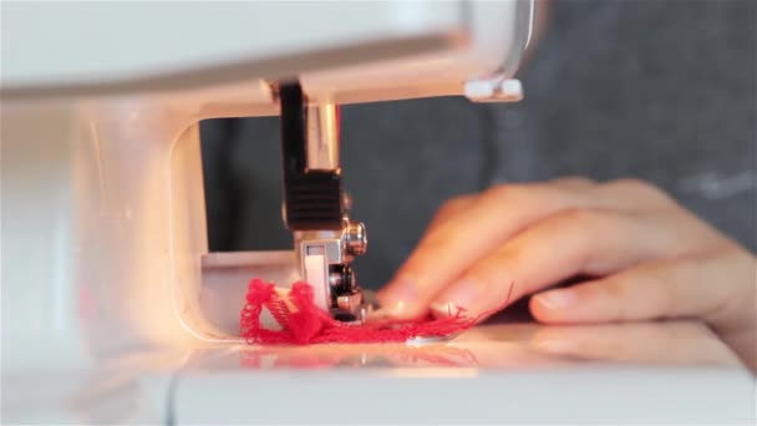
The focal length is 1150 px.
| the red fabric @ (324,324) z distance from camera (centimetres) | 34 |
